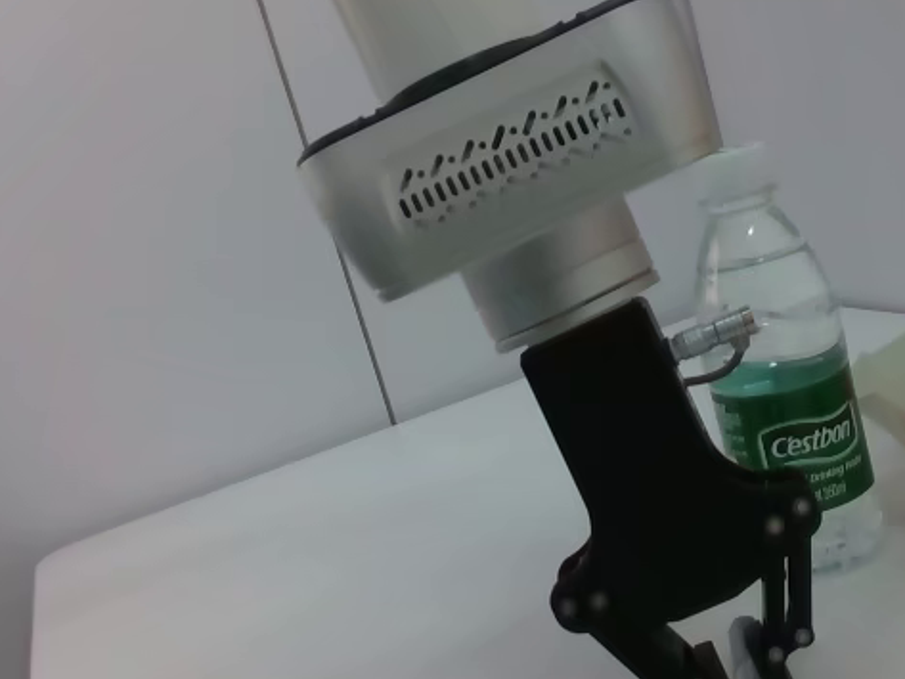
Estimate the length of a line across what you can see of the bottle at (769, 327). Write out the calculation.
True span ≈ 17.3 cm
Edges: (732, 150), (821, 571)
Span in pixels = sqrt((821 - 732)^2 + (571 - 150)^2) = 430 px
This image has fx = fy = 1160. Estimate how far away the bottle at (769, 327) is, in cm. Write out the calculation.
Depth = focal length * true span / span in pixels = 1160 * 17.3 / 430 = 46.7 cm
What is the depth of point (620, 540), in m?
0.333
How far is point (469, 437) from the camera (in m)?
0.816
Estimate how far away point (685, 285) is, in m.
1.011
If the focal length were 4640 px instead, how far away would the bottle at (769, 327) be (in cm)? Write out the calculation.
Depth = focal length * true span / span in pixels = 4640 * 17.3 / 430 = 186.7 cm
